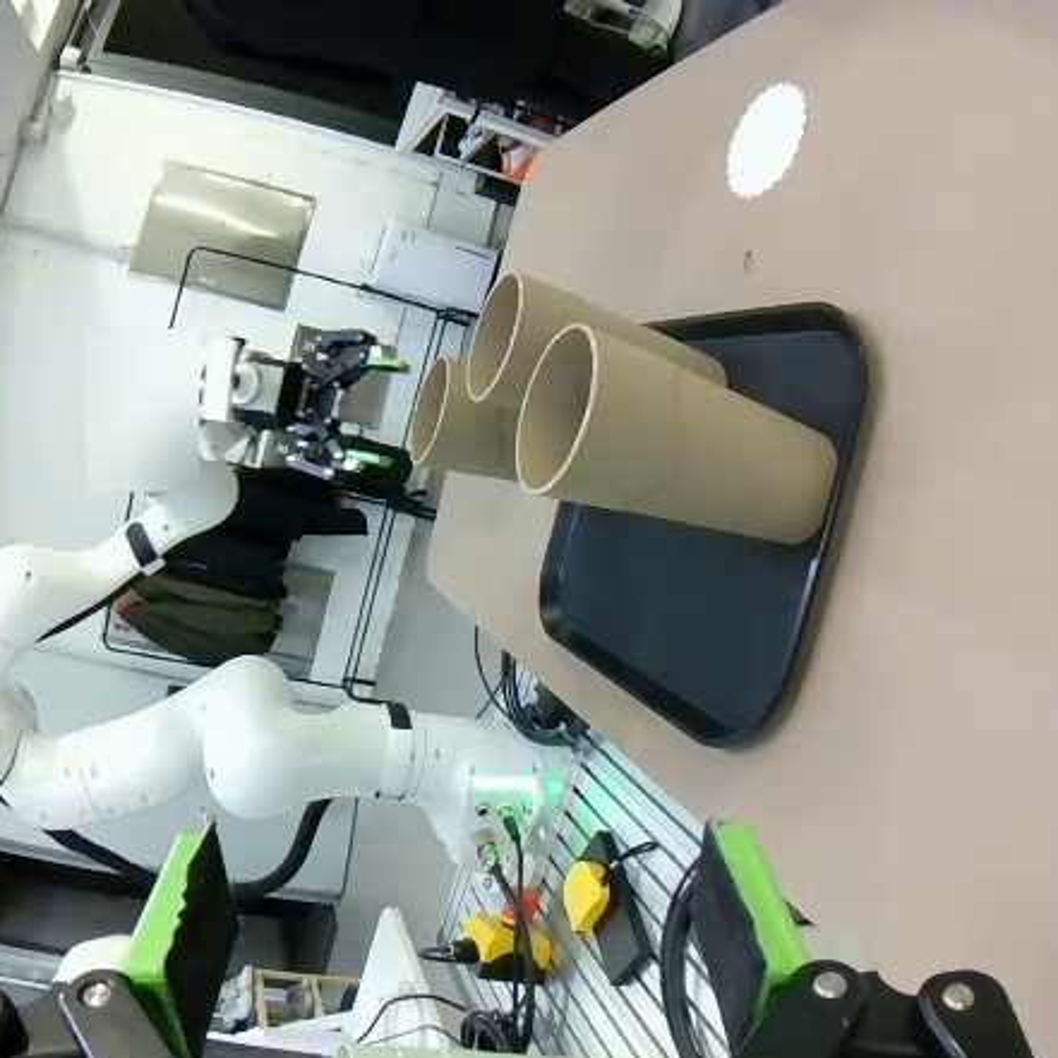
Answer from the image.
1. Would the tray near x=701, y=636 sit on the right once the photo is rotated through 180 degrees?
no
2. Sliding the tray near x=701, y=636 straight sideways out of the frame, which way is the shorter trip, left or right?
right
